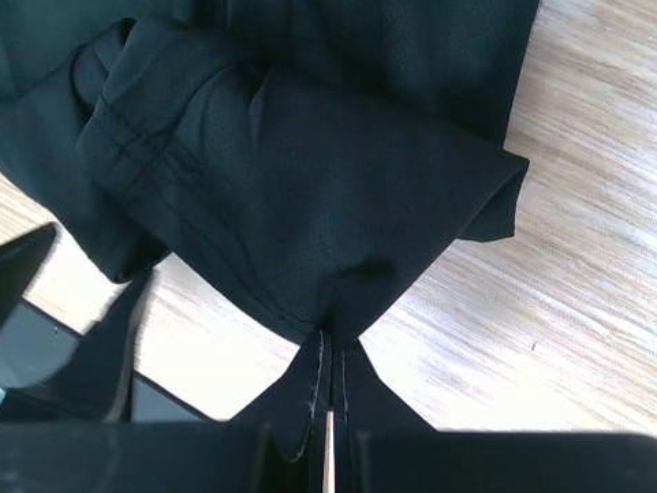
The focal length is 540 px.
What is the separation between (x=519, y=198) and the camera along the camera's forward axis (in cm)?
16.2

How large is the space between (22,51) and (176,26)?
0.301 ft

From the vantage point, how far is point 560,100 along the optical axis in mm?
145

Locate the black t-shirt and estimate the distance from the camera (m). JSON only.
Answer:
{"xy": [314, 197], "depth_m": 0.148}

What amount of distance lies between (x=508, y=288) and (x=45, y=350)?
28.7cm

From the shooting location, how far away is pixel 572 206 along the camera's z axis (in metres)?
0.16

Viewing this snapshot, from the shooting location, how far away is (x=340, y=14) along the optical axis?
15.7 cm

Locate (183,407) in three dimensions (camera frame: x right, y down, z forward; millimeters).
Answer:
(-81, 91, 297)

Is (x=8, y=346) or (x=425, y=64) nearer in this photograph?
(x=425, y=64)

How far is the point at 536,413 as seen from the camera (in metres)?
0.19

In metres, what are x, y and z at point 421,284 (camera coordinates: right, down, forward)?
(0.034, 0.014, 0.192)

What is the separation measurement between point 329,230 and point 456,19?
0.07 metres

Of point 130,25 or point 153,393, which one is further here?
point 153,393

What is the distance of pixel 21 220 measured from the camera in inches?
11.21

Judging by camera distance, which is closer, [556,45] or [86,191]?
[556,45]

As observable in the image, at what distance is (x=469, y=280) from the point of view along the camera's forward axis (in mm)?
182

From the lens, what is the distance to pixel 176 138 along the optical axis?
16.6 cm

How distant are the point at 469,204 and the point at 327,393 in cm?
7.0
